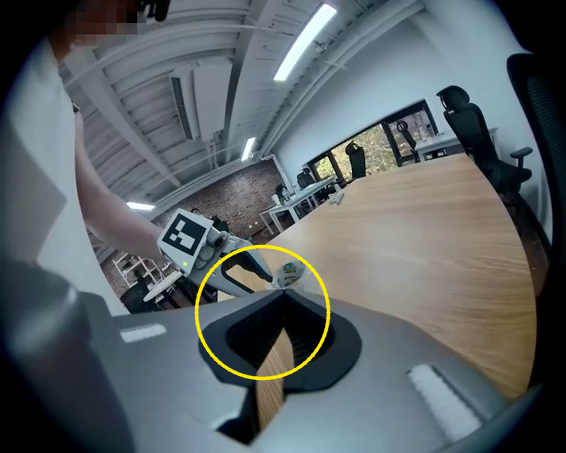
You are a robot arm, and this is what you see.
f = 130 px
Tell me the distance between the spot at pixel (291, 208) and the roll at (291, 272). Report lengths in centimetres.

Approx. 148.9 centimetres.

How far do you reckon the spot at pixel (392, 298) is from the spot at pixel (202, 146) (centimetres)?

Approx. 380.0 centimetres.

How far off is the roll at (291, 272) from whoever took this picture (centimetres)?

Approx. 29.4 centimetres.

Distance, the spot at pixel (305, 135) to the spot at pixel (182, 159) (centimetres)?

Approx. 320.0 centimetres.

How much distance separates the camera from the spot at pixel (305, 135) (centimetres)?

Approx. 318.2 centimetres.

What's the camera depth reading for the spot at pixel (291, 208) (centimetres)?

Approx. 174.3 centimetres.

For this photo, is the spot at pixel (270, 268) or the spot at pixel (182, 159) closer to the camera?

The spot at pixel (270, 268).

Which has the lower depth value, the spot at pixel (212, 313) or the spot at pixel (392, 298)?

The spot at pixel (212, 313).

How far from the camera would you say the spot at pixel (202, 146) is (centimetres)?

Approx. 261.0 centimetres.

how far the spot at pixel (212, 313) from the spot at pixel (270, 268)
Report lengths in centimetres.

Approx. 36.8 centimetres.

